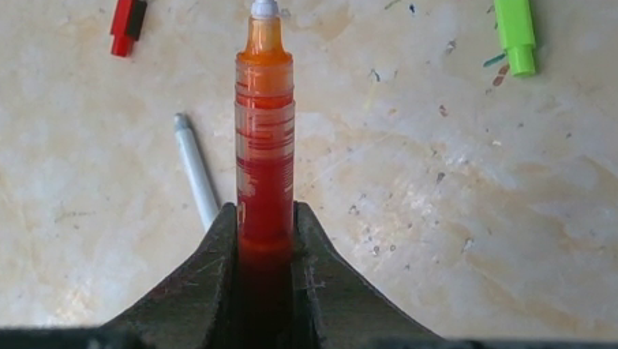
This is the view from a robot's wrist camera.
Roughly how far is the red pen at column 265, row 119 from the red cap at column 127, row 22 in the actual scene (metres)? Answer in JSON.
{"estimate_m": 0.255}
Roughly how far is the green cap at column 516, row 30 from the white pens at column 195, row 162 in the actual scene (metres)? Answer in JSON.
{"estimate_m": 0.163}
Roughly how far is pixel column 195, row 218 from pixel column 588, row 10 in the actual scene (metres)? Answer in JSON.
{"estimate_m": 0.204}
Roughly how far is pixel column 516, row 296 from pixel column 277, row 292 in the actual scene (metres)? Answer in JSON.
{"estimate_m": 0.161}
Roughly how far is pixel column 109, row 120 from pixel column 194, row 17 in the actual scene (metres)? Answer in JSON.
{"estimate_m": 0.078}
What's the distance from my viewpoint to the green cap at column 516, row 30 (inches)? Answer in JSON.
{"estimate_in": 9.2}
